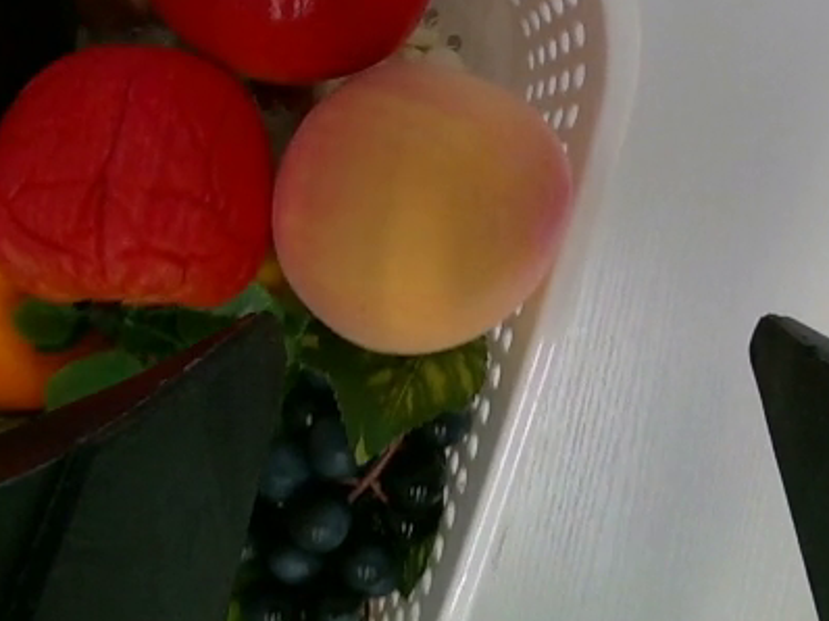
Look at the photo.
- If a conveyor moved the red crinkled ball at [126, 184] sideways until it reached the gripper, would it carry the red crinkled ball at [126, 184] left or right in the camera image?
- right
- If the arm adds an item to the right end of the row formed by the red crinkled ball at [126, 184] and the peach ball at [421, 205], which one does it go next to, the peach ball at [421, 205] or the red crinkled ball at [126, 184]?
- the peach ball
